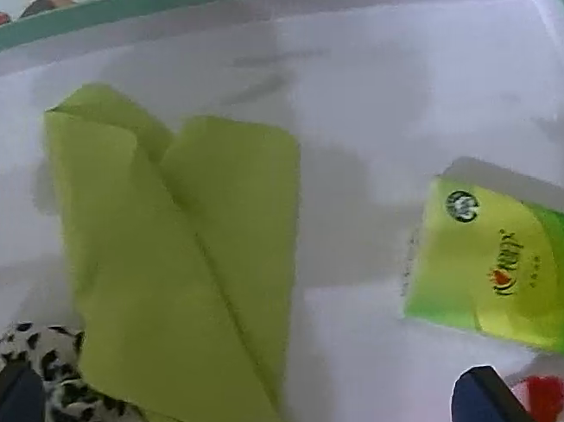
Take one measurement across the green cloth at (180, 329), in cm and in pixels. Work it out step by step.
Actual size ≈ 6.9 cm
Edge pixels: (85, 329), (287, 329)
Size in pixels = 287 − 85 = 202 px
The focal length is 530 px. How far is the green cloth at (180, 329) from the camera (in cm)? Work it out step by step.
Distance = focal length × actual size ÷ size in pixels = 530 × 6.9 ÷ 202 = 18.1 cm
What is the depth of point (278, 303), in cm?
18.3
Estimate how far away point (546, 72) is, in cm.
19.9
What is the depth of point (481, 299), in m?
0.15
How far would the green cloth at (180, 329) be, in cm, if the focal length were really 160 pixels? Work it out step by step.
Distance = focal length × actual size ÷ size in pixels = 160 × 6.9 ÷ 202 = 5.5 cm
